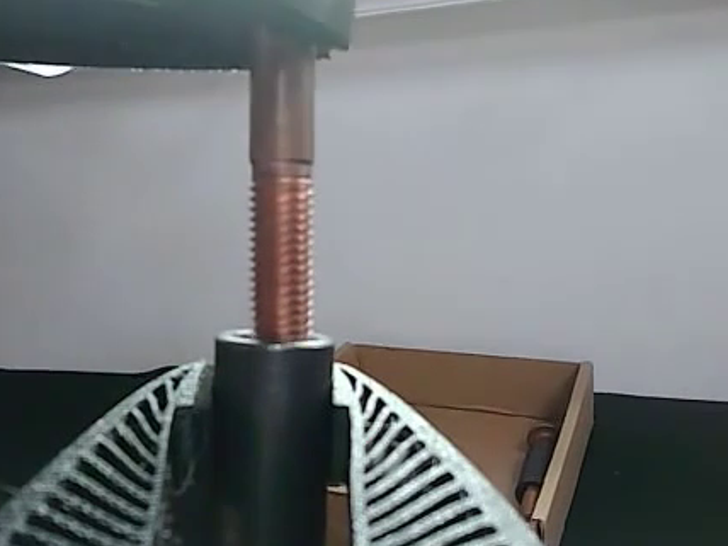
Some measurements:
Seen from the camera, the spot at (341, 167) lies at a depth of 505 mm.
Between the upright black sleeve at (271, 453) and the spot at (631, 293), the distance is 397 mm.
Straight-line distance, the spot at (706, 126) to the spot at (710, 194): 38 mm.
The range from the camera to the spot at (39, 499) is 93 mm.
